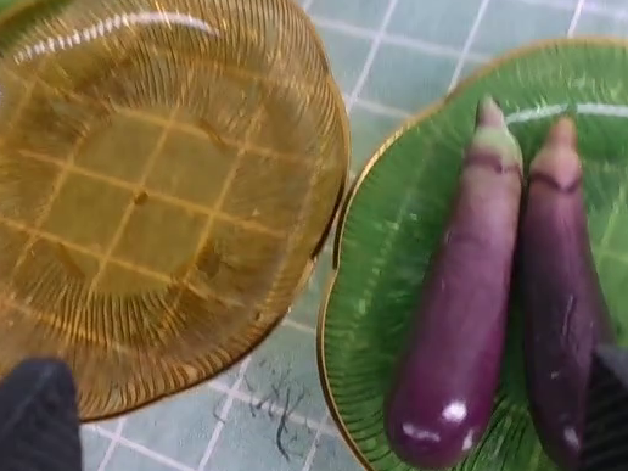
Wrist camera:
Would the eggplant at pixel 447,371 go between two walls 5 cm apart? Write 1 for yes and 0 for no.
1
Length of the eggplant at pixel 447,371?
14.9 cm
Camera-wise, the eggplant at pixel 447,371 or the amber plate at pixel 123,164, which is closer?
the eggplant
